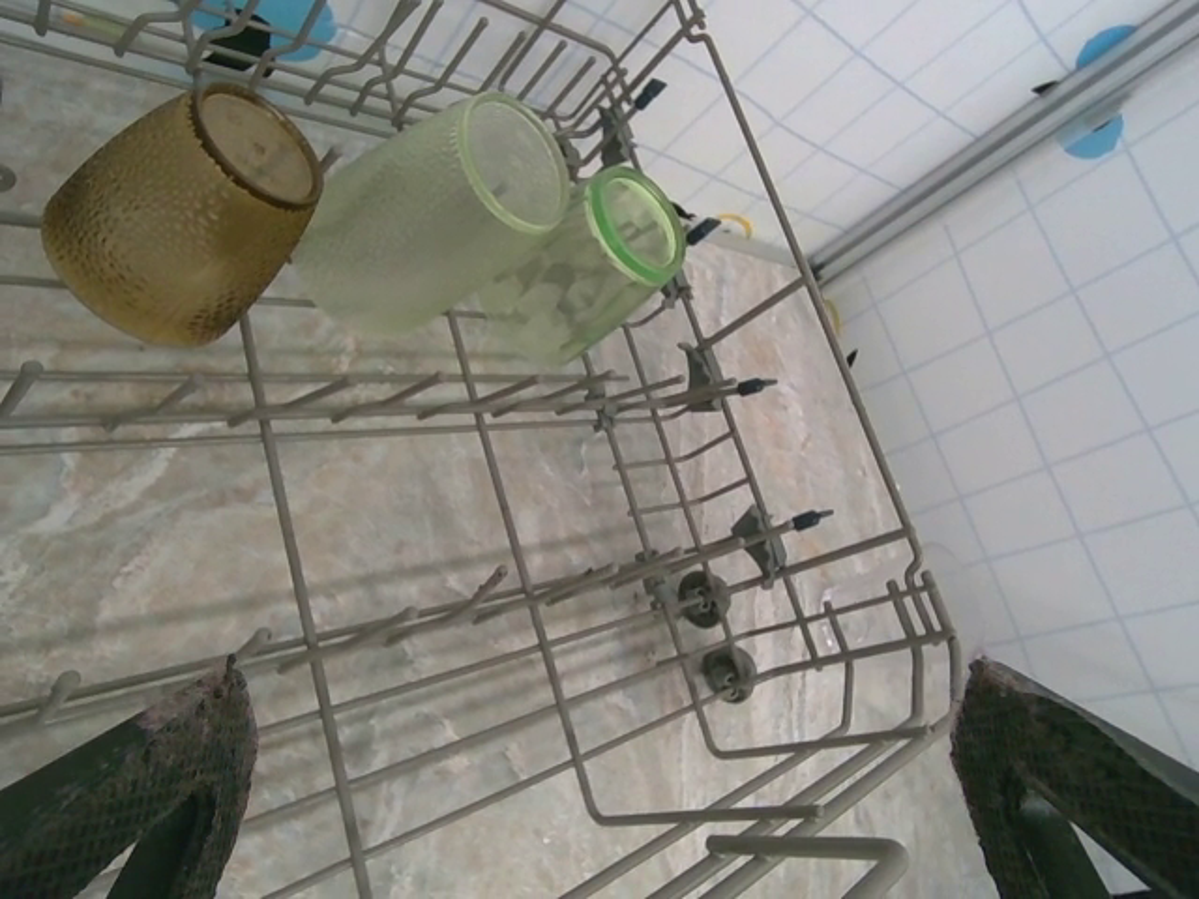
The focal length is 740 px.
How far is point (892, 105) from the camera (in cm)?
63.3
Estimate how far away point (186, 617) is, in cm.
29.5
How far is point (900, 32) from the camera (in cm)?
55.5
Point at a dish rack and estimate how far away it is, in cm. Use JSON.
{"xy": [360, 92], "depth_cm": 43.4}
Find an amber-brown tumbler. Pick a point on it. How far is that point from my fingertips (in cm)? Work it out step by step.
Where the fingertips would meet: pixel (607, 705), depth ≈ 9.6 cm
Amber-brown tumbler: pixel (173, 229), depth ≈ 24.4 cm
Ahead = object depth - fingertip depth = 24.4 - 9.6 = 14.8 cm
Right of the fingertips ≈ -14.4 cm
Down from the fingertips ≈ -10.8 cm
Total distance = √(ahead² + right² + down²) = √(14.8² + (-14.4)² + (-10.8)²) = 23.3 cm
